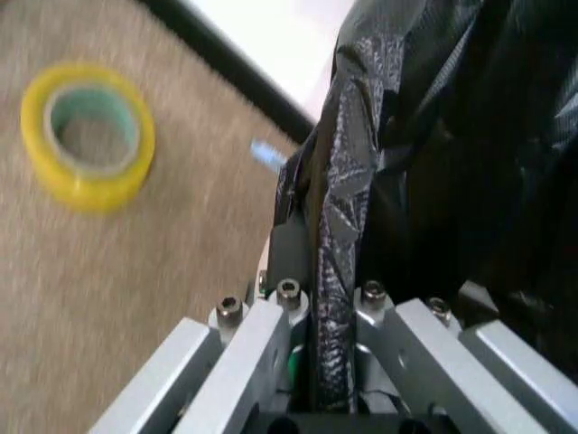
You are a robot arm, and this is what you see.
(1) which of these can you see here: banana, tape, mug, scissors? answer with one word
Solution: tape
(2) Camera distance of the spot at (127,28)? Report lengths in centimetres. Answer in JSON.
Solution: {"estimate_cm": 41.7}
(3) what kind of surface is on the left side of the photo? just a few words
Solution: brownish carpeted floor
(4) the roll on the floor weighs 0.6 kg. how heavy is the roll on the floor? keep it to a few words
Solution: 0.6 kg
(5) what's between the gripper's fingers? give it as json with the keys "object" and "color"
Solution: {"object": "plastic bag", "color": "black"}
